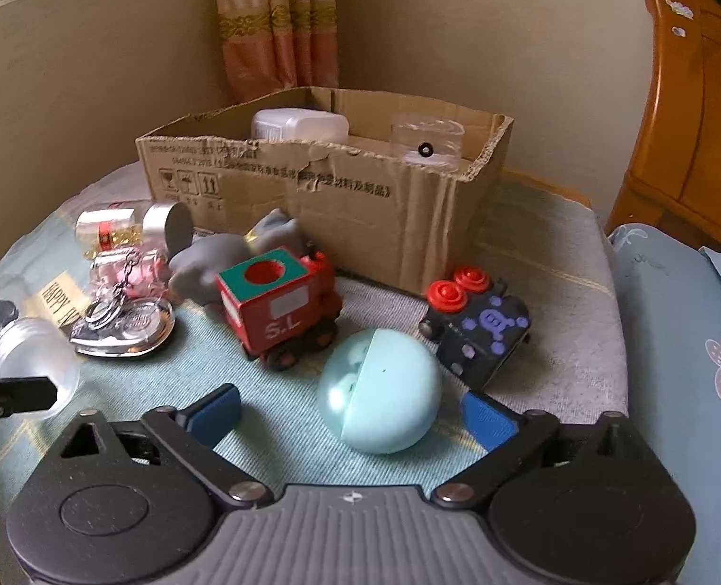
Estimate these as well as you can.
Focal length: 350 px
between point 293,216 and point 89,437 which is further from camera point 293,216
between point 389,480 and point 263,234 which is further from camera point 263,234
between point 362,27 and point 612,359 which is further from camera point 362,27
If I'm looking through this camera, how far away is point 280,24 (cm)? Leave out the unit. 52.2
What distance separates point 612,359 from point 89,437 (cm)? Leave out the unit. 25.0
